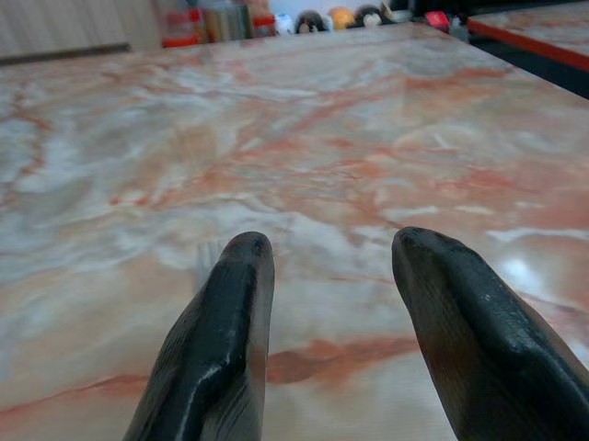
How far into the scene is pixel x=265, y=147, counting from the camera? Answer in a sentence.
From the lens, pixel x=265, y=147 is about 34.7cm away.
How far into the scene is pixel x=425, y=27, counting from the camera? Answer in a sentence.
From the lens, pixel x=425, y=27 is about 76.2cm away.
How far into the scene is pixel x=438, y=292, counting from the camera? Answer in a sentence.
From the lens, pixel x=438, y=292 is about 7.4cm away.
How far into the scene is pixel x=195, y=186, counting from the camera? Answer in a sentence.
From the lens, pixel x=195, y=186 is about 30.0cm away.
